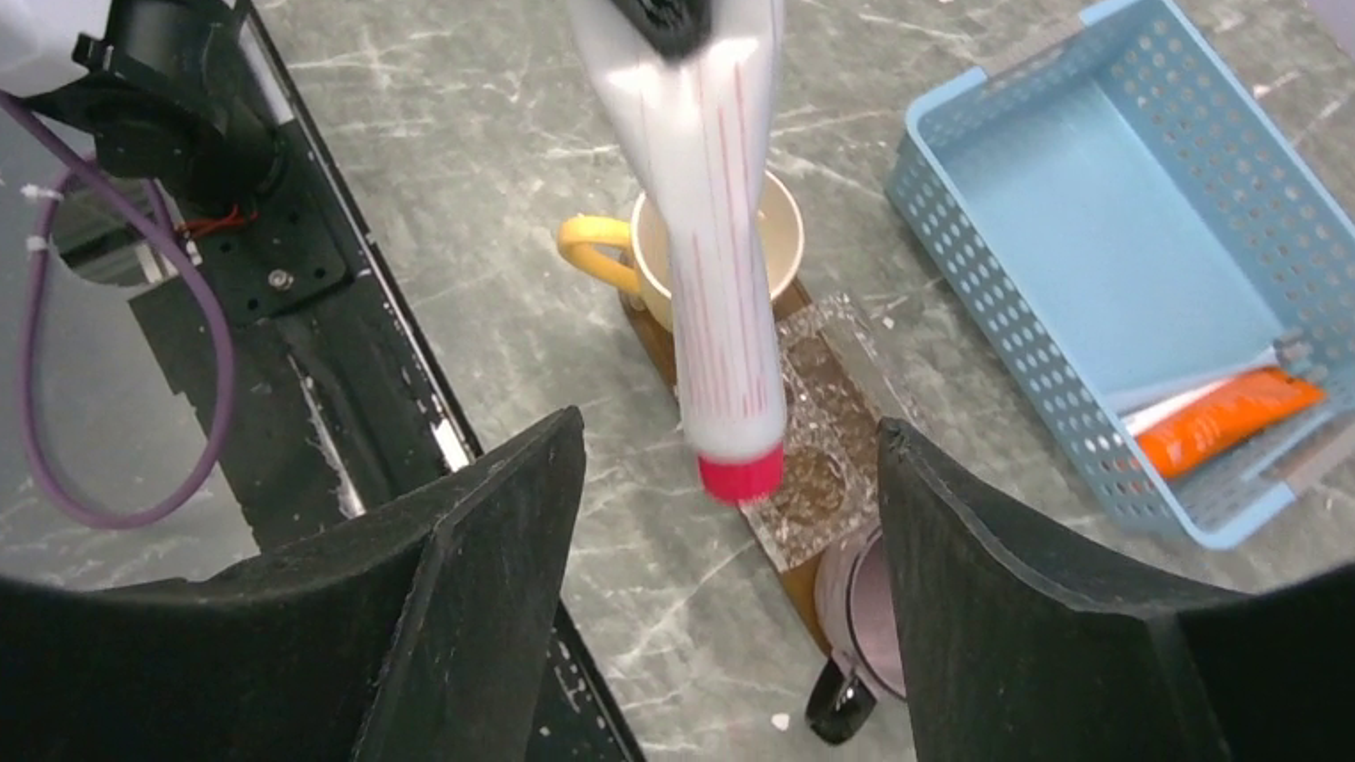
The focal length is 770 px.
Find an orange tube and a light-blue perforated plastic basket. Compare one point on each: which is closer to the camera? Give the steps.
Orange tube: pixel (1265, 396), depth ≈ 48.5 cm
Light-blue perforated plastic basket: pixel (1141, 238), depth ≈ 53.4 cm
Comparison: 48.5 < 53.4
Closer to the camera: orange tube
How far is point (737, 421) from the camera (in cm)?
20.6
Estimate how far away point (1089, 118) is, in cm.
55.3
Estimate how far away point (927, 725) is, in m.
0.10
